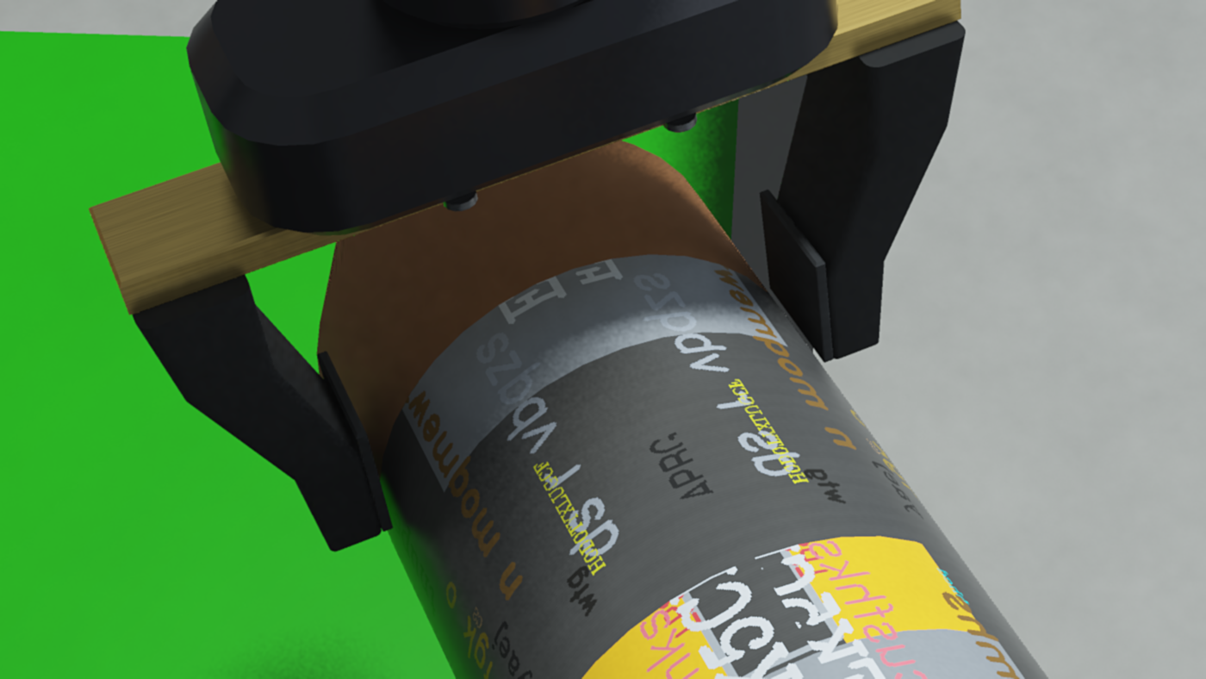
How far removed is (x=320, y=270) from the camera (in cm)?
80.6

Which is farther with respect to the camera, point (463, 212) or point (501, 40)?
point (463, 212)

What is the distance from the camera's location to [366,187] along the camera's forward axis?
1.044 feet

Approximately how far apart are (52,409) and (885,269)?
1217mm

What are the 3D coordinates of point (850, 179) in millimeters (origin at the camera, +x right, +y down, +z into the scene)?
(39, -25, 369)

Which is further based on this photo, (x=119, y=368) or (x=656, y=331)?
(x=119, y=368)

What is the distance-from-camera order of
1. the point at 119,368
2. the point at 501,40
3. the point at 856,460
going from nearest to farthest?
1. the point at 501,40
2. the point at 856,460
3. the point at 119,368

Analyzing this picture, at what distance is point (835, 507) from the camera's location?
33.1 cm

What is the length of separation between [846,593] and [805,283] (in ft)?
0.261

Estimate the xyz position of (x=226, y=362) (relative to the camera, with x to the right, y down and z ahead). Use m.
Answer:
(-0.054, 0.003, 0.338)

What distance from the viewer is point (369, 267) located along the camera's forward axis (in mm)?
392

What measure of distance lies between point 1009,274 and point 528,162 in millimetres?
1621

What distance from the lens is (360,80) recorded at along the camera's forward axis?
313 millimetres

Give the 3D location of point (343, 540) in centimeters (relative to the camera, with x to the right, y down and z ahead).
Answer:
(-4.1, 3.2, 37.2)

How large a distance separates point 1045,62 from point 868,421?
0.409 meters

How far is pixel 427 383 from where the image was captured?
1.213 feet

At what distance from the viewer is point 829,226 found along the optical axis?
377mm

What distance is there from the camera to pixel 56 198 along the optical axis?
829 mm

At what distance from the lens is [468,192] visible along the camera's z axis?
330mm

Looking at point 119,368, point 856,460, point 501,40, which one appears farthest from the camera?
point 119,368

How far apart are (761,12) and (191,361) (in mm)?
95

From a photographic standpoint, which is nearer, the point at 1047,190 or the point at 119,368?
the point at 119,368

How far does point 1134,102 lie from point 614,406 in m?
1.738
